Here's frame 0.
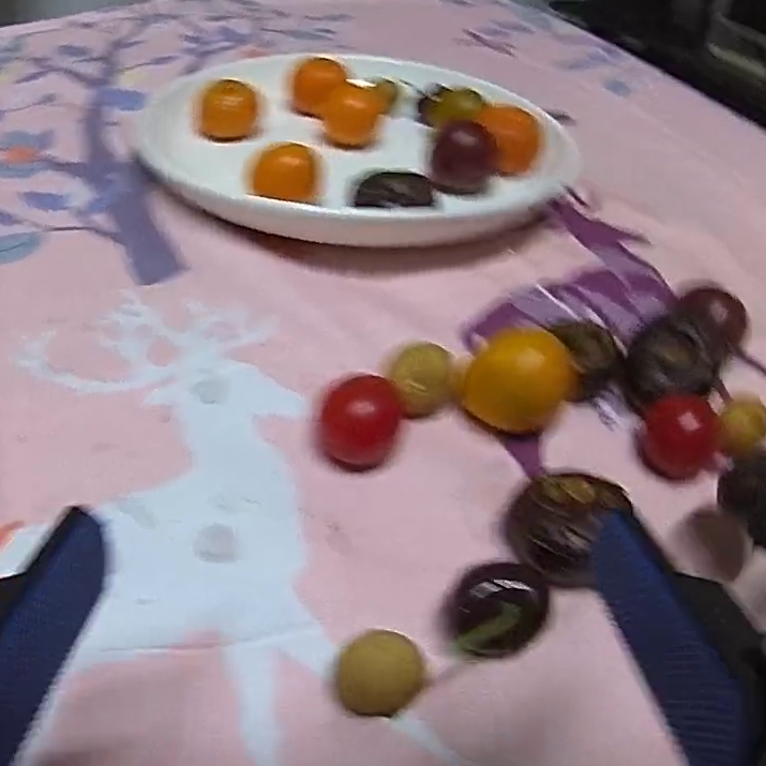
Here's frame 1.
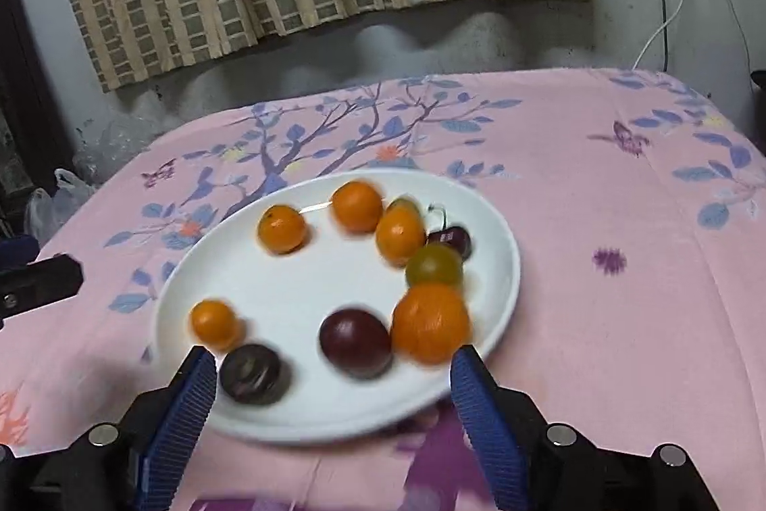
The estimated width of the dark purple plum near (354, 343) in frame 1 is 4.2 cm.
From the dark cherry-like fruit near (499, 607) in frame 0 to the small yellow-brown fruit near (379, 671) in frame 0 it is 3.7 cm.
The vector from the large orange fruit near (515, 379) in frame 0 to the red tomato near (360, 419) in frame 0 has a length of 5.6 cm.
